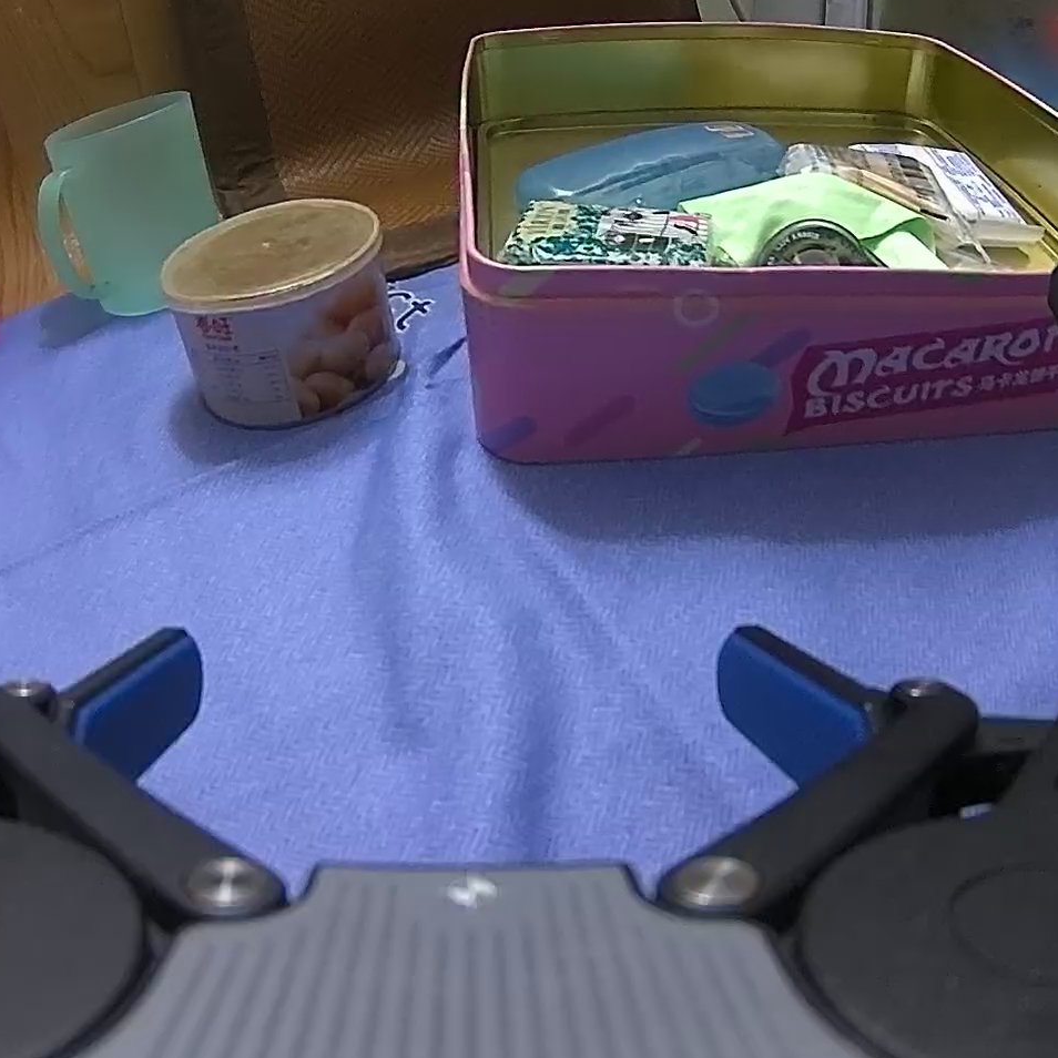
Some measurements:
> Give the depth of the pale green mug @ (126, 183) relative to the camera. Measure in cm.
Its depth is about 36.5 cm.
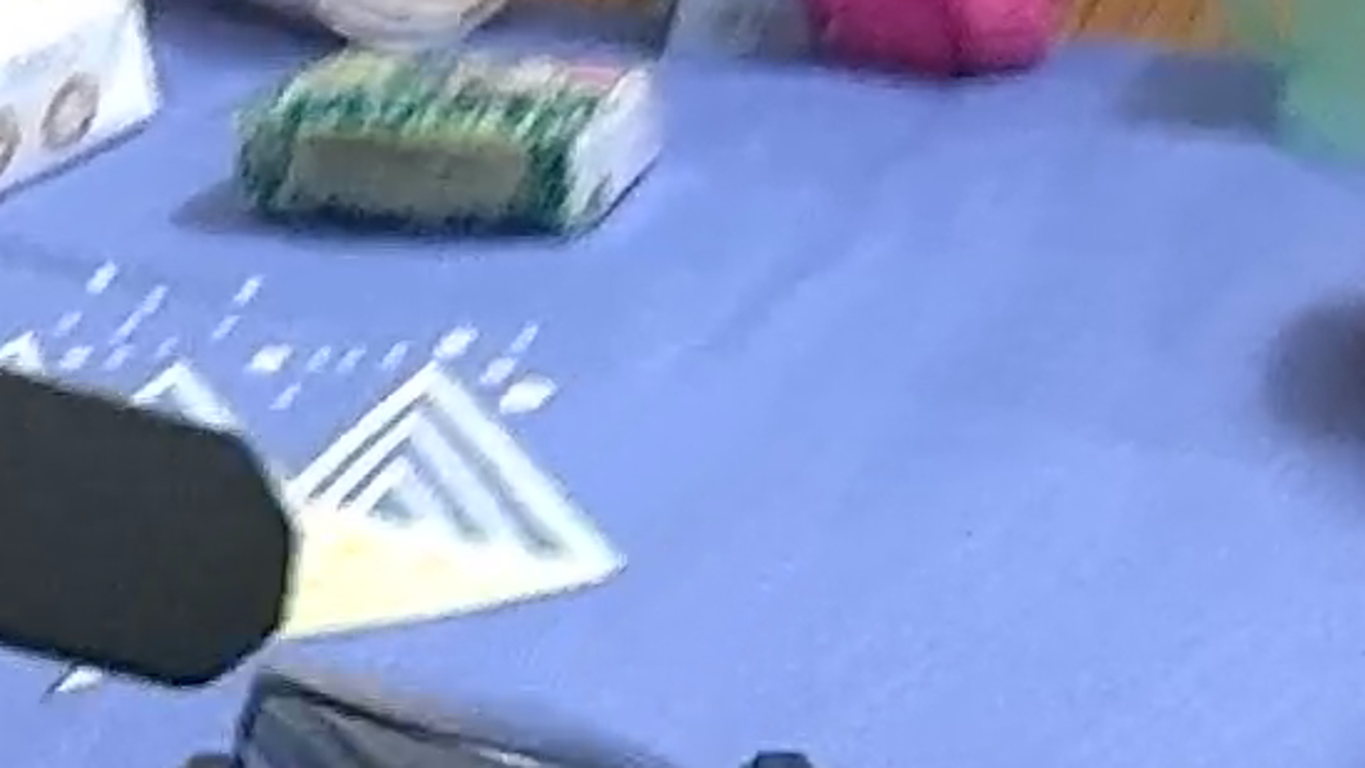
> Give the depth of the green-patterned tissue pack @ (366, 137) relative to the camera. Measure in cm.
Its depth is about 37.5 cm.
